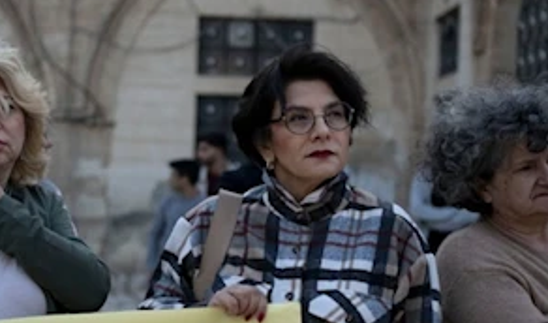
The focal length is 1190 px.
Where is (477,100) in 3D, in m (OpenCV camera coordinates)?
(0.53, -0.16, 3.14)

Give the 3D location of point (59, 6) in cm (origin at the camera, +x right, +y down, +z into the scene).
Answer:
(-301, -216, 1673)

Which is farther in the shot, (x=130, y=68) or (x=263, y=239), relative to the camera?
(x=130, y=68)

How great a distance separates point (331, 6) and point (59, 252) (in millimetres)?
14797

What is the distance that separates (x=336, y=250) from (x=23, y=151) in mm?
848

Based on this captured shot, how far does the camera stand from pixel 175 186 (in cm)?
889

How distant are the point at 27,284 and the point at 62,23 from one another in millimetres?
14326

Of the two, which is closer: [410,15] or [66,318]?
[66,318]

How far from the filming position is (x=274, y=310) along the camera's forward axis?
265 centimetres

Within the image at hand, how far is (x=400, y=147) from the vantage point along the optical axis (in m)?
17.3

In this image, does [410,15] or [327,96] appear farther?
[410,15]

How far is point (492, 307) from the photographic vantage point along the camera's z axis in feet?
9.52

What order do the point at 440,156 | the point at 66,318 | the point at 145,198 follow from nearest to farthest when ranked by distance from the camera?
the point at 66,318
the point at 440,156
the point at 145,198

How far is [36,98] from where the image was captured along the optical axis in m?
2.92

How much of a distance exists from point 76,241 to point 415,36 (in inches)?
573

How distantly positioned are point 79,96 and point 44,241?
14.2 meters

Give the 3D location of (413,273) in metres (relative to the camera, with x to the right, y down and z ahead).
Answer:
(0.32, 0.26, 2.74)

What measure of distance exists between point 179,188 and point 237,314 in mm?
6263

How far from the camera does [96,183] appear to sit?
16.7m

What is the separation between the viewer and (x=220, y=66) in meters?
17.1

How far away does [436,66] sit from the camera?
1653 centimetres

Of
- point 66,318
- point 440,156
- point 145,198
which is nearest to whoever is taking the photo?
point 66,318

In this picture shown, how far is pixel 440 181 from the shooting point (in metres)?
3.20
